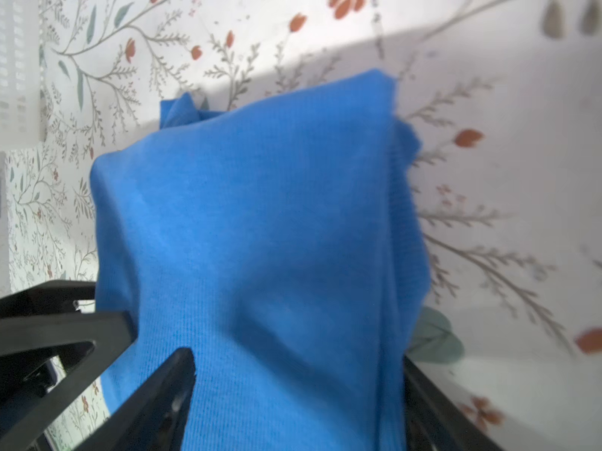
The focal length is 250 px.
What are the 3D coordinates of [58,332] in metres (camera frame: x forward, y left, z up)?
(0.108, 0.108, -0.045)

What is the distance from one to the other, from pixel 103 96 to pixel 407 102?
246 millimetres

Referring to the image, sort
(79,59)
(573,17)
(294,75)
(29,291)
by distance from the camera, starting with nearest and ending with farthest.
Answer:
(573,17) < (294,75) < (29,291) < (79,59)

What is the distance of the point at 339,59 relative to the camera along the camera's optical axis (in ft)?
0.329

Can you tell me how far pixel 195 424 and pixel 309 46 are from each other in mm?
160

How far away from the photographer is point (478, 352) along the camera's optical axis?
86 millimetres

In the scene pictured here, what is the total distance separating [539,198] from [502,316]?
3.5cm

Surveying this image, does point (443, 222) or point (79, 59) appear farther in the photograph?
point (79, 59)

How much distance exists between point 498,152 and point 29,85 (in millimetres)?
430

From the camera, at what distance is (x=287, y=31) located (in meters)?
0.111

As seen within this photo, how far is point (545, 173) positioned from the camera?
7.4cm

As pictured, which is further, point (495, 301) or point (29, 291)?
point (29, 291)

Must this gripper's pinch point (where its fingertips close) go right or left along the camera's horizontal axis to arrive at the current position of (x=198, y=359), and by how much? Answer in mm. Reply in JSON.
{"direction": "left", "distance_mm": 41}

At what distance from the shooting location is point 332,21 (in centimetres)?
10.0

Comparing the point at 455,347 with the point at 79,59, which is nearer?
the point at 455,347

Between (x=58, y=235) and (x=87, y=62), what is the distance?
194mm

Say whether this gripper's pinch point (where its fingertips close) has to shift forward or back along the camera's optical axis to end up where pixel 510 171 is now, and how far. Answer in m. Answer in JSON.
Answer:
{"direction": "back", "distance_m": 0.018}

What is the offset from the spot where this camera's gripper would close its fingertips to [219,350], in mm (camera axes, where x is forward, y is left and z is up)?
(14, 30, -3)

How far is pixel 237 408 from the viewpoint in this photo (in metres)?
0.106

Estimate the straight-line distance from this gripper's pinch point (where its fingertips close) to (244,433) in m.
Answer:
0.038

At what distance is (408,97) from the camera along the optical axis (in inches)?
3.52

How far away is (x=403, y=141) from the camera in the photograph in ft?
0.294

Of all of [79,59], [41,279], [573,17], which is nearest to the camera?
[573,17]

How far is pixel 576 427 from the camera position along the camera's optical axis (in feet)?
0.248

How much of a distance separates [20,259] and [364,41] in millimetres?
590

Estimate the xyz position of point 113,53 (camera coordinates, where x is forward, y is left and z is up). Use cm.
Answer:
(19.2, 15.1, 13.0)

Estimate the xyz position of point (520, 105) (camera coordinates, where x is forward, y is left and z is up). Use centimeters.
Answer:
(7.5, -6.3, 3.3)
